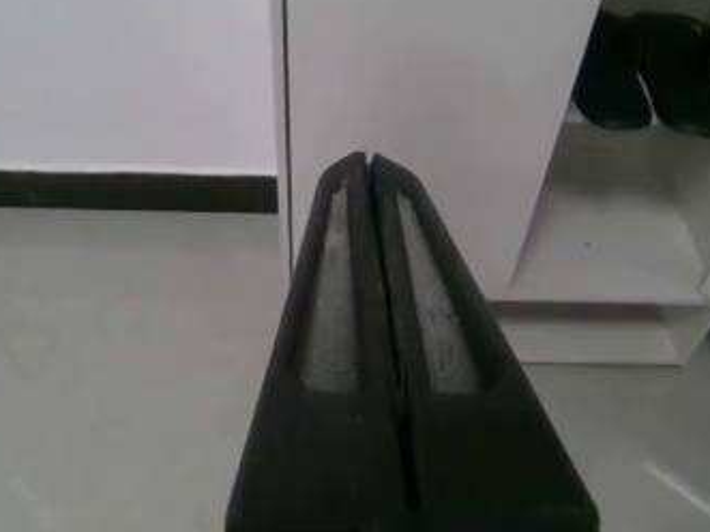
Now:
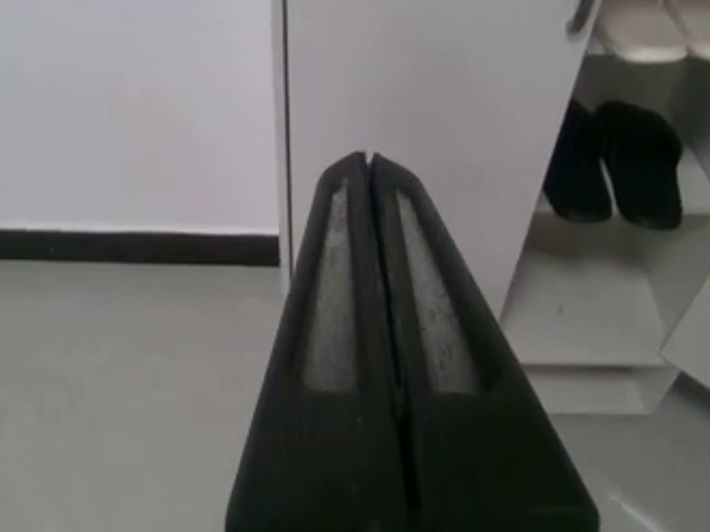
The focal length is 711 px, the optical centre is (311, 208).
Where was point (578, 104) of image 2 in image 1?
[610, 9]
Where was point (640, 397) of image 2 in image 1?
[672, 346]
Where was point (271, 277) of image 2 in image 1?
[269, 226]
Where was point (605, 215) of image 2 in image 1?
[644, 122]
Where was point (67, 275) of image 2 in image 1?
[47, 222]
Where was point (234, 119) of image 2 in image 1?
[227, 37]
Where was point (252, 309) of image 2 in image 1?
[247, 262]
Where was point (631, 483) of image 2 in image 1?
[666, 438]
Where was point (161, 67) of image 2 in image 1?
out of view
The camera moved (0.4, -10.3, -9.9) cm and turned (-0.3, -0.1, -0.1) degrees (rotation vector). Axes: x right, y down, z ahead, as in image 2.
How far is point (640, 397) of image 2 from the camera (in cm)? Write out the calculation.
In image 1: (672, 346)
Lens distortion: small
With the camera's turn undone = (672, 346) rotated by (0.3, 0.1, 0.1) degrees = (673, 343)
Shift in y = 343 − 397 = -54 px
Pixels from centre = 343 − 208 = 135 px
Depth = (focal length × move down − pixels from centre × move ahead) / shift = (711 × (-10.3) − 135 × (-9.9)) / (-54) = (-7323.3 − (-1336.5)) / (-54) = -5986.8 / (-54) = 110.9 cm
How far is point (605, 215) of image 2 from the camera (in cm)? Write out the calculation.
In image 1: (644, 122)
Lens distortion: small
With the camera's turn undone = (644, 122) rotated by (0.3, 0.1, 0.1) degrees = (646, 119)
Shift in y = 119 − 215 = -96 px
Pixels from centre = 119 − 208 = -89 px
Depth = (focal length × move down − pixels from centre × move ahead) / shift = (711 × (-10.3) − (-89) × (-9.9)) / (-96) = (-7323.3 − 881.1) / (-96) = -8204.4 / (-96) = 85.5 cm
